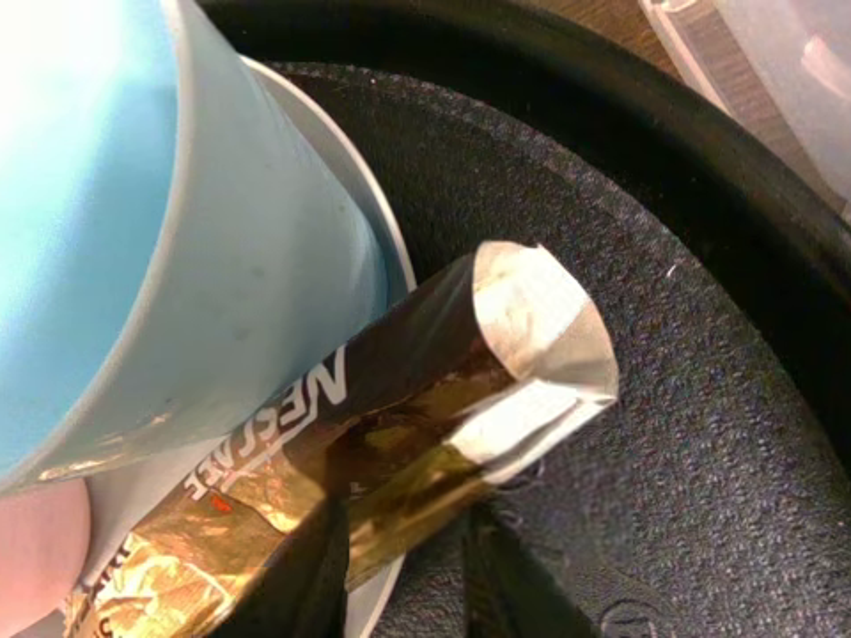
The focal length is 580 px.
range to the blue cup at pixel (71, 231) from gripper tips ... 3.0in.
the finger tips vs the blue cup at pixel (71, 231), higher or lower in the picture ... Lower.
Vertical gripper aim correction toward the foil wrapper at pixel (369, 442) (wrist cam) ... Up.
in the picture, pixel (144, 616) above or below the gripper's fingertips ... Below.
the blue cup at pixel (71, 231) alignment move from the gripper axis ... 2.3in left, 1.7in up.
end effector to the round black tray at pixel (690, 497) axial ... 0.7in.
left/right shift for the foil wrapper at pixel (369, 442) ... 0.2in left.
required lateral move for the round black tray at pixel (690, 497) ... Right.
